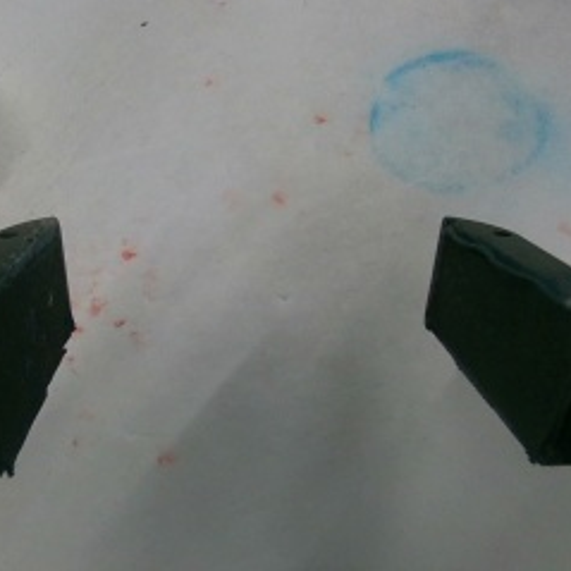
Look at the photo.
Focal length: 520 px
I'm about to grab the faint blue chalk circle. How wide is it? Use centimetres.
4.3 cm
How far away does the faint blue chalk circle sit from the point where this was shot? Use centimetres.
14.1 cm
